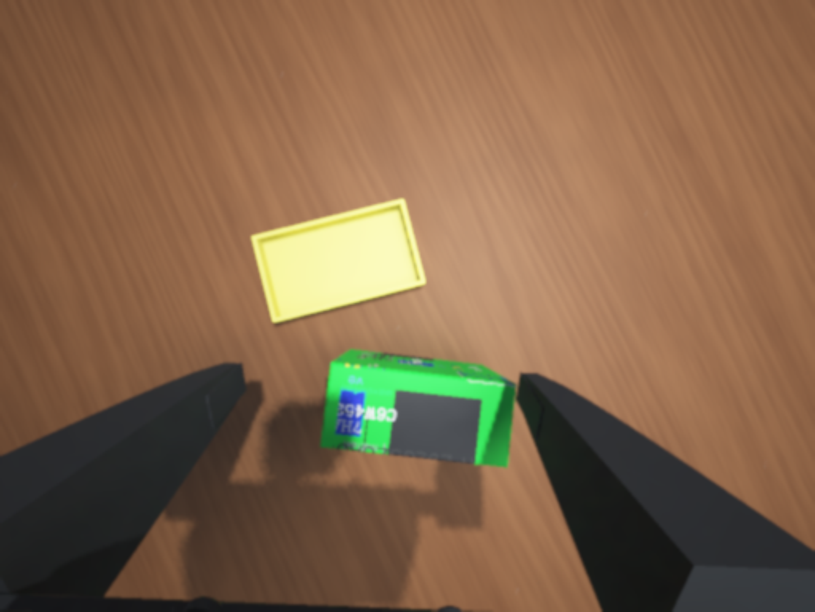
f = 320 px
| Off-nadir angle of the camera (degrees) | 3 deg |
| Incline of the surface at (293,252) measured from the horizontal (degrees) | 0 deg |
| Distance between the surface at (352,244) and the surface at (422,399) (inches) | 3.9 inches |
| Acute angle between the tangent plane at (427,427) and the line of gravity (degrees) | 90 deg |
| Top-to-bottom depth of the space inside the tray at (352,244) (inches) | 0.3 inches |
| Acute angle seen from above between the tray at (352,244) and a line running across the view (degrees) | 15 deg |
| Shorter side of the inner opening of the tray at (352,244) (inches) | 1.8 inches |
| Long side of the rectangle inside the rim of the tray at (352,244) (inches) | 3.2 inches |
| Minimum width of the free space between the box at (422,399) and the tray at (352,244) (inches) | 1.0 inches |
